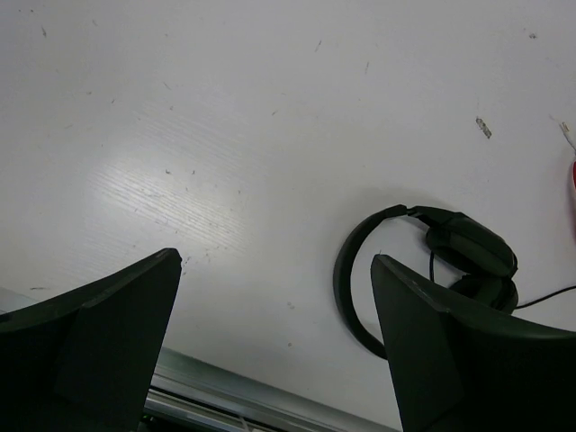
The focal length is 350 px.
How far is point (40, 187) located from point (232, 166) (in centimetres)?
18.5

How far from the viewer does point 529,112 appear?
47.6 centimetres

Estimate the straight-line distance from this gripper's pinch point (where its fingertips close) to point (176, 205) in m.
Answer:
0.24

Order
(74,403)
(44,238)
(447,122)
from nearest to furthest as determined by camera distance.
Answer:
(74,403), (44,238), (447,122)

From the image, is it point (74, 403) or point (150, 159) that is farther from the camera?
point (150, 159)

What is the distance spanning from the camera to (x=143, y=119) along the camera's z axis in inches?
14.22

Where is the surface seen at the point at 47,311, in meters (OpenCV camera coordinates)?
(-0.056, 0.022, 0.082)

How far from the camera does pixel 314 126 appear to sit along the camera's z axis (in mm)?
403

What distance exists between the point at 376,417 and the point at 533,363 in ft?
1.29

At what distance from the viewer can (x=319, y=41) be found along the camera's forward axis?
41.5 cm

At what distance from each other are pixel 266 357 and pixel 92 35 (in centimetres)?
37.7

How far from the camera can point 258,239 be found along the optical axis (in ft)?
1.24

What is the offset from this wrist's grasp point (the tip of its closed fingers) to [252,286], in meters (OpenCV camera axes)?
(-0.031, 0.054, 0.221)

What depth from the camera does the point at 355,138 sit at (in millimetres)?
413

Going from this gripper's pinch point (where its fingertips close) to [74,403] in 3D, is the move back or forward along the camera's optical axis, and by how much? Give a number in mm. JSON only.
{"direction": "back", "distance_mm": 71}

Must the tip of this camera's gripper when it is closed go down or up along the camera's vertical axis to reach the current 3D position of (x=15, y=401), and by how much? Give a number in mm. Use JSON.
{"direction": "down", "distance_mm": 17}

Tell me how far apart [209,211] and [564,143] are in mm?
489

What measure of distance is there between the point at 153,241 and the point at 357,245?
0.21 metres

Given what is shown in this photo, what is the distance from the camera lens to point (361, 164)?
41.2cm

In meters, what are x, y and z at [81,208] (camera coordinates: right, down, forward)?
(-0.200, -0.011, 0.340)

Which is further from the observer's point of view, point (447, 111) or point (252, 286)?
point (447, 111)

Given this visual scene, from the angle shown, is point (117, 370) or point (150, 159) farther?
point (150, 159)

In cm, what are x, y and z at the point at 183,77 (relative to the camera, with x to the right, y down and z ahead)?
(-11.2, -15.1, 37.4)

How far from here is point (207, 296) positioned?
0.36 meters

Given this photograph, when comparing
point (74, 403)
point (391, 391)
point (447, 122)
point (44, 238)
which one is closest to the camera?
point (74, 403)

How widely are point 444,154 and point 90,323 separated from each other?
442mm

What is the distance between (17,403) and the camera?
0.212 feet
